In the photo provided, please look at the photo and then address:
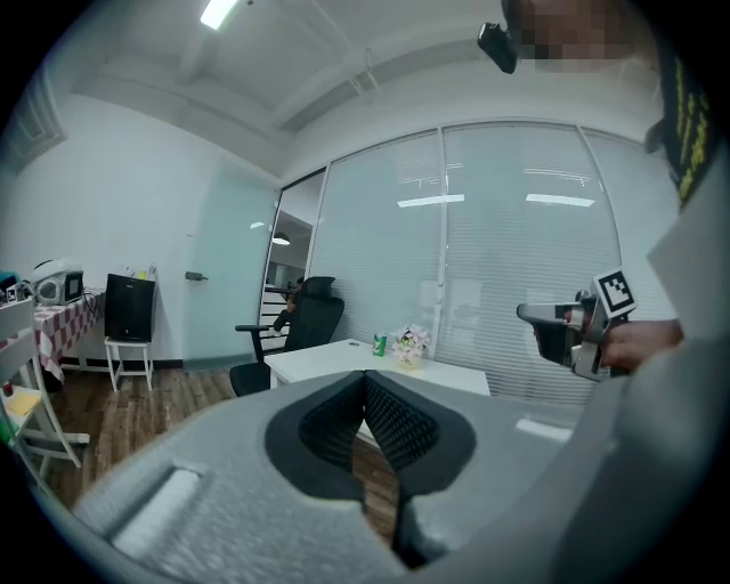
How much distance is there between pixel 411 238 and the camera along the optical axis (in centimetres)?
106.5

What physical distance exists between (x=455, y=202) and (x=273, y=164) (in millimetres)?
2510

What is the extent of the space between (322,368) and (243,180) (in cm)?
235.3

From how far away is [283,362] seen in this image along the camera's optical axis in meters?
0.616

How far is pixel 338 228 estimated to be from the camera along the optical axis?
1402mm

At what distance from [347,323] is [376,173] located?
1.225 metres

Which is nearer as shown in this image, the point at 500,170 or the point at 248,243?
the point at 500,170

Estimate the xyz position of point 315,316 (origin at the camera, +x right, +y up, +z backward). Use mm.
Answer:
(-359, -199, -1213)

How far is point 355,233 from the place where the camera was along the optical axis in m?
1.303

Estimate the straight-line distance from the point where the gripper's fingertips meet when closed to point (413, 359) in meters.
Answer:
0.703

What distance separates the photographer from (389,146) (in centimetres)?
122.7

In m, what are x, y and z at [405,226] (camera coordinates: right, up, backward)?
(0.270, 0.419, -1.092)

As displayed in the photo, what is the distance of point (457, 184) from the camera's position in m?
0.925

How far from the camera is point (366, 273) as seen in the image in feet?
3.981

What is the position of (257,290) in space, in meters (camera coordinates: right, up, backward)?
(-1.377, -0.015, -1.995)

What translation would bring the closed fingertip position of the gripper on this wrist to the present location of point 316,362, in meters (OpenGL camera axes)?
(-0.212, -0.255, -0.570)

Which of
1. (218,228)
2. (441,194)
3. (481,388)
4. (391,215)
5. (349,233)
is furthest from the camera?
(218,228)

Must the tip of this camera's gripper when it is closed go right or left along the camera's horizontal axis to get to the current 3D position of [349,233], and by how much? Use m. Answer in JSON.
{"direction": "left", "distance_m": 0.130}

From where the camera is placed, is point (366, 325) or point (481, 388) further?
point (366, 325)

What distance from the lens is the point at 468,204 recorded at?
88.9 centimetres

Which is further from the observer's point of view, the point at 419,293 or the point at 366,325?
the point at 366,325

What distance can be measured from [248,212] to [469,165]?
2.309 metres

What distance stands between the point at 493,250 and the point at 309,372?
3.492 ft

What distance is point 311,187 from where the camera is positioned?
75.32 inches

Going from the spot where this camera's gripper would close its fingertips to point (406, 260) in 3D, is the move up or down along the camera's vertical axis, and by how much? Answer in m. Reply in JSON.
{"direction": "up", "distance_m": 0.235}

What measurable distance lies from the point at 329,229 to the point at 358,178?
527 millimetres

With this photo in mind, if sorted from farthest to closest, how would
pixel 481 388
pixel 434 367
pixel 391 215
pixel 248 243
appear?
pixel 248 243 > pixel 391 215 > pixel 434 367 > pixel 481 388
